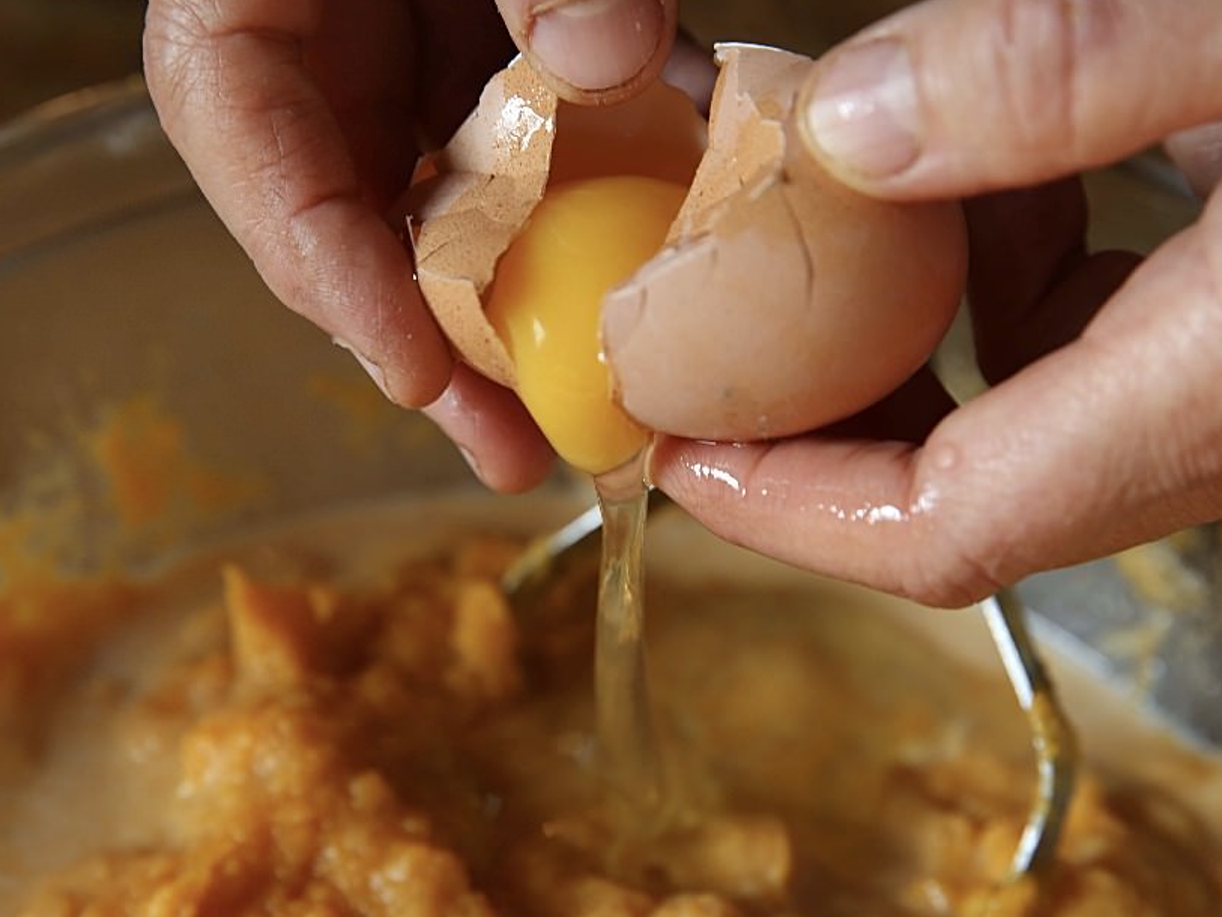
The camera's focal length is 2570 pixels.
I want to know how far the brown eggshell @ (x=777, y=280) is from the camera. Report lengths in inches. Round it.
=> 11in
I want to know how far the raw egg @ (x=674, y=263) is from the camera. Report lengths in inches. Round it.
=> 11in
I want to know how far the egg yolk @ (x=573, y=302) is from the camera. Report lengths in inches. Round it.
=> 12in
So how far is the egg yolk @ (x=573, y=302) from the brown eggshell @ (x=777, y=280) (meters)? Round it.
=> 0.03m
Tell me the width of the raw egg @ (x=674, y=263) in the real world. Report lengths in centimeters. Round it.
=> 5cm
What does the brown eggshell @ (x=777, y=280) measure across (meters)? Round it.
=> 0.04m
